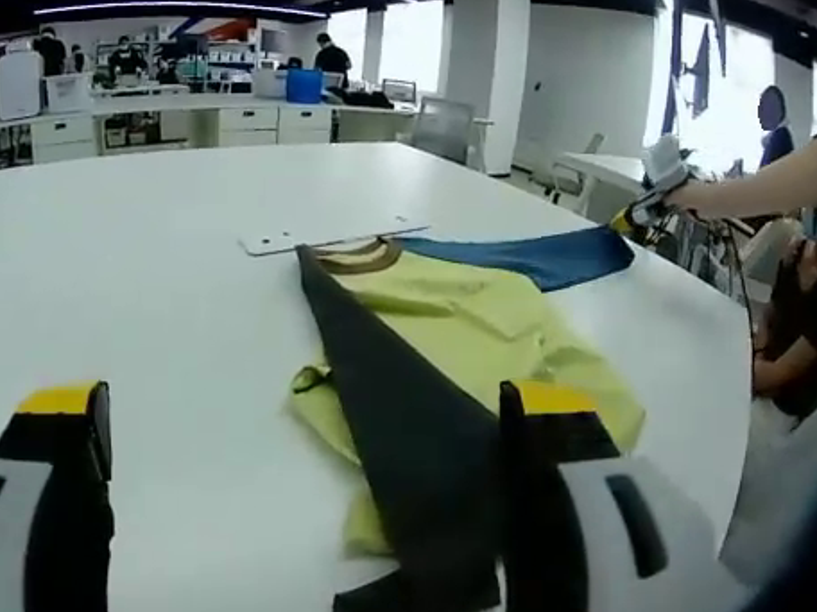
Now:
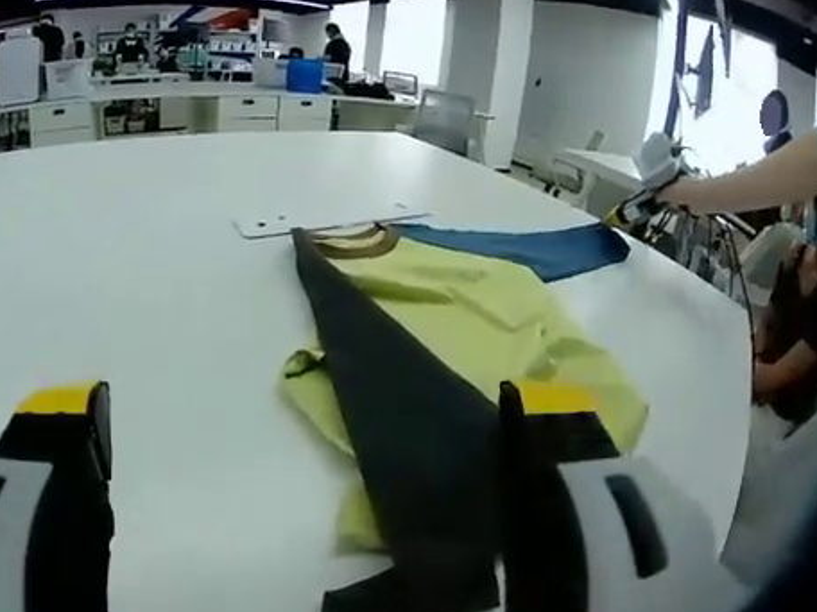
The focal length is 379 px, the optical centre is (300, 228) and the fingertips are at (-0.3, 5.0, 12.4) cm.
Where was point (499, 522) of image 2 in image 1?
[500, 525]
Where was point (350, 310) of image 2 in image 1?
[353, 325]
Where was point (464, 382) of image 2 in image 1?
[465, 393]
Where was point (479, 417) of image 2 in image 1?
[478, 429]
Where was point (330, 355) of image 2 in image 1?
[336, 370]
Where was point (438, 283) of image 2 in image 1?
[438, 296]
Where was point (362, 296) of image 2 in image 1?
[365, 310]
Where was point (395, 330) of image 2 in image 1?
[397, 343]
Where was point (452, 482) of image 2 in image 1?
[453, 487]
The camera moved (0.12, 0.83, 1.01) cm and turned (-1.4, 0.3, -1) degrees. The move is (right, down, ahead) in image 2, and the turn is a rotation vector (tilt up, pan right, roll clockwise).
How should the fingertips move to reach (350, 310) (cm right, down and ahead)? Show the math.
In image 1: (353, 325)
Lens distortion: small
With the camera's turn undone = (353, 325) rotated by (1.4, -0.3, 1) degrees = (349, 316)
Disparity in y = 316 − 310 = 6 px, too small to triangulate
Depth by eye ≈ 28.8 cm
Right of the camera ≈ 3.9 cm
Down from the camera ≈ 6.4 cm
From the fingertips = (right, down, depth) − fingertips = (3.9, 6.4, 28.8) − (-0.3, 5.0, 12.4) = (4.2, 1.4, 16.4) cm
Between the fingers? no
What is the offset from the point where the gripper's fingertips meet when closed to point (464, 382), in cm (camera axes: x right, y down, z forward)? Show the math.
In image 1: (465, 393)
Lens distortion: too large to triangulate
Depth by eye ≈ 21.1 cm
Right of the camera ≈ 10.5 cm
Down from the camera ≈ 9.8 cm
From the fingertips = (right, down, depth) − fingertips = (10.5, 9.8, 21.1) − (-0.3, 5.0, 12.4) = (10.8, 4.8, 8.7) cm
Between the fingers? no
